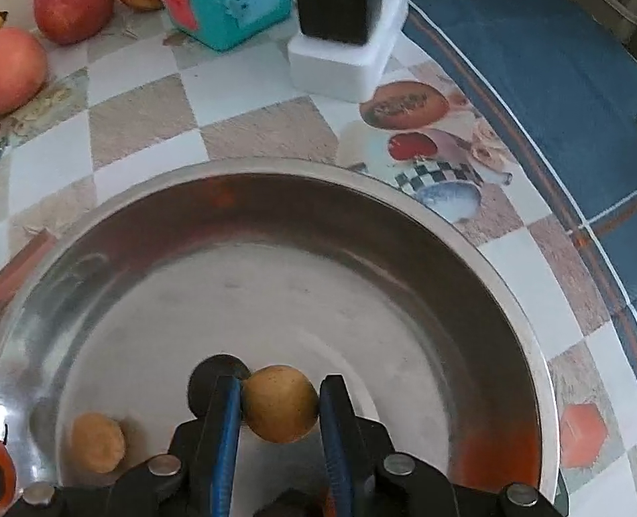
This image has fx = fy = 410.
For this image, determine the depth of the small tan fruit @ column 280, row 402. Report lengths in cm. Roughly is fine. 12
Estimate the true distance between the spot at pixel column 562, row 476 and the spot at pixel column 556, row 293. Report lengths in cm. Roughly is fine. 8
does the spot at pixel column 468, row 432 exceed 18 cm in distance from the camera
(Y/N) N
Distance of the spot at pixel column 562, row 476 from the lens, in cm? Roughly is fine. 14
